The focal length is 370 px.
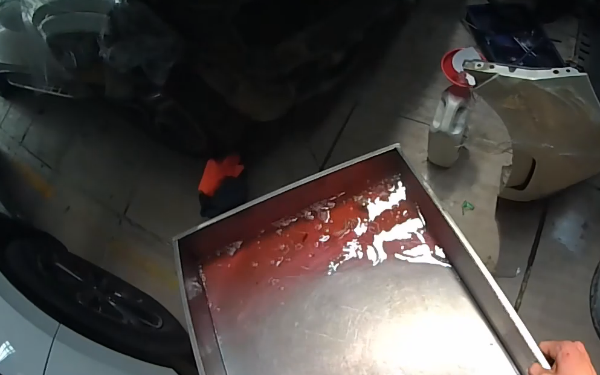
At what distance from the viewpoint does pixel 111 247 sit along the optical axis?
1544 millimetres

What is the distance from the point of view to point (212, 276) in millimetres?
706

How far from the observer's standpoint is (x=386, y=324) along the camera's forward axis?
56.4 centimetres

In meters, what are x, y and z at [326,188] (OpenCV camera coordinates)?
(0.052, 0.001, 0.728)

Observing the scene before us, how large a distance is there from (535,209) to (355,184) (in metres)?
0.799

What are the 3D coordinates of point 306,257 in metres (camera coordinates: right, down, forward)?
(0.011, 0.128, 0.680)

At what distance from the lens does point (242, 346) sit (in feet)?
2.021

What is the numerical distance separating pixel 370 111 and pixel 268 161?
435mm

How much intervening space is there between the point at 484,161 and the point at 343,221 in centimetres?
79.5

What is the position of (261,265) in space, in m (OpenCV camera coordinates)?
(-0.076, 0.144, 0.697)

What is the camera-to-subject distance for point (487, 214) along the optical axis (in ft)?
3.718

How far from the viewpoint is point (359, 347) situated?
1.826 feet

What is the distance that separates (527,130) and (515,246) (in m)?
0.526

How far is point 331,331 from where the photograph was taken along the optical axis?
0.587 metres

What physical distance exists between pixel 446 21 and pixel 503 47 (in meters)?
0.314

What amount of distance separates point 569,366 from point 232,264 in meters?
0.596

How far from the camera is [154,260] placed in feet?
4.649

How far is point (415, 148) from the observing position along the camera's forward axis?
1.289m
